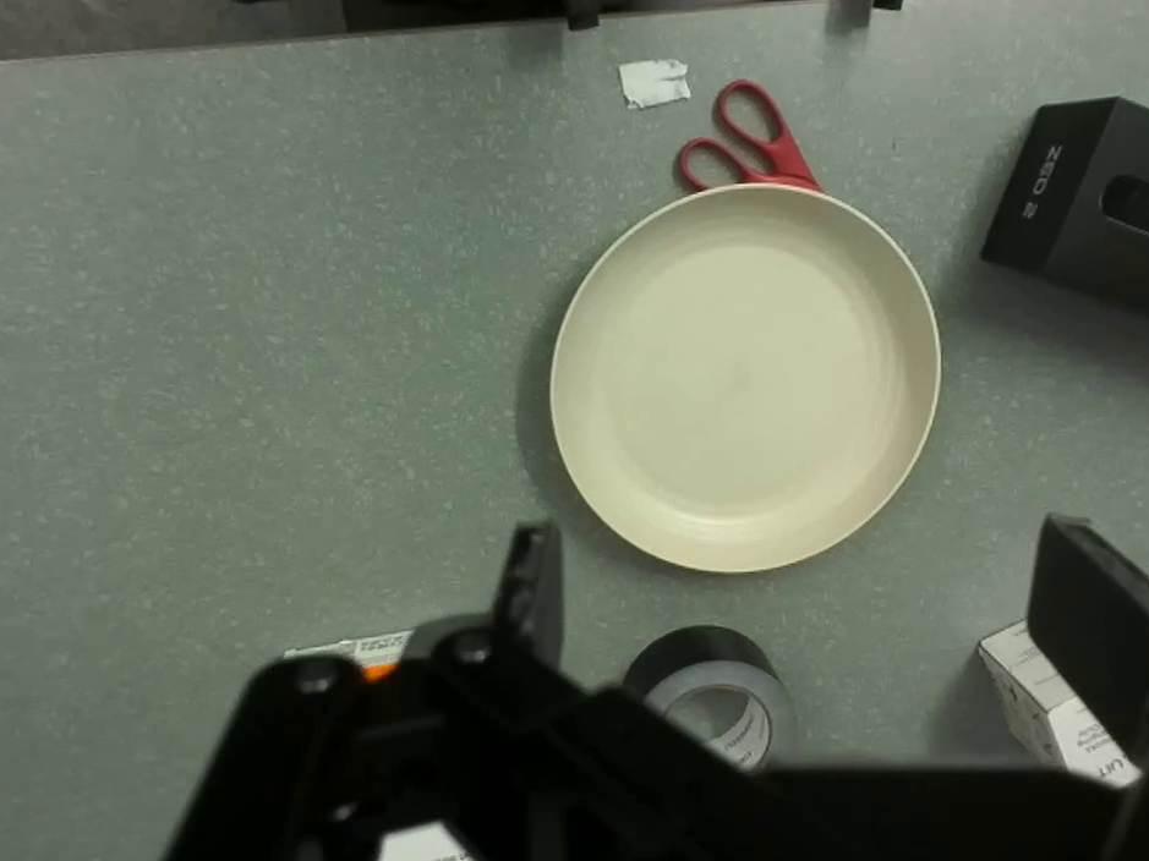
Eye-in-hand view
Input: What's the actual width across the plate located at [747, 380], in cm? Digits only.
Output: 25.4
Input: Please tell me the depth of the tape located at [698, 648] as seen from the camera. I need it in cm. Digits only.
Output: 61.4
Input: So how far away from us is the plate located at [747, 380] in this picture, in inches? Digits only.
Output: 23.5
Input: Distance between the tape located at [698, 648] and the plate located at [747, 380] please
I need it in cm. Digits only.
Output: 18.6
